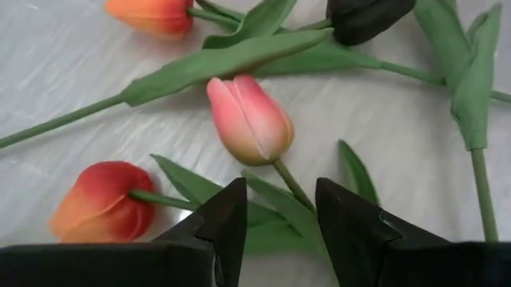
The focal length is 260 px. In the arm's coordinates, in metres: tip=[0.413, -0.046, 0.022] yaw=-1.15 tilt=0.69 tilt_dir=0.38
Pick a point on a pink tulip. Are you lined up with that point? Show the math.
Pink tulip: pixel (249, 118)
Going straight down, the gripper lands at: (279, 195)
Error right in the picture ≈ -0.015 m
Error up in the picture ≈ 0.030 m
Picture right, in the arm's axes = (cos(yaw), sin(yaw)) = (cos(-1.15), sin(-1.15)) = (0.408, -0.913)
Picture up, in the arm's axes = (-sin(yaw), cos(yaw)) = (0.913, 0.408)
Move = error right × picture right + error up × picture up = -0.015 × (0.408, -0.913) + 0.030 × (0.913, 0.408) = (0.021, 0.026) m
Goal = tip + move = (0.413, -0.046) + (0.021, 0.026) = (0.434, -0.020) m
Distance to move = √(0.021² + 0.026²) = 0.033 m
Lined up (within 0.02 m)? 0.033 ≥ 0.02, so no
